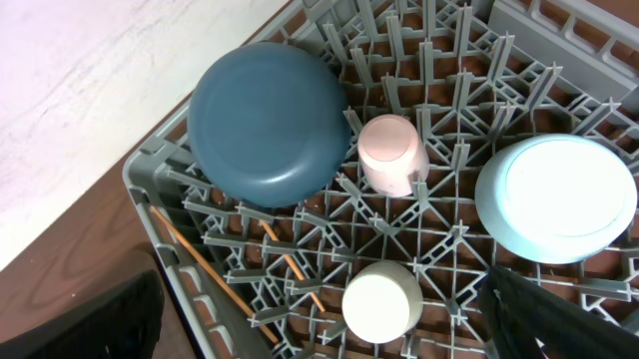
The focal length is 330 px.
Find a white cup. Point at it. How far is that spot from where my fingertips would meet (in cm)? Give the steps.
Where the fingertips would meet: at (315, 296), depth: about 9.5 cm
White cup: at (380, 303), depth: about 27.3 cm
Forward = object depth - fingertip depth = 27.3 - 9.5 = 17.8 cm
Right of the fingertips: about 5.5 cm
Down from the fingertips: about 7.1 cm
Total distance = sqrt(forward^2 + right^2 + down^2) = sqrt(17.8^2 + 5.5^2 + 7.1^2) = 19.9 cm
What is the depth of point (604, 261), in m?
0.310
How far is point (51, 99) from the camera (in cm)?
43.6
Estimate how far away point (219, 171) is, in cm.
36.1
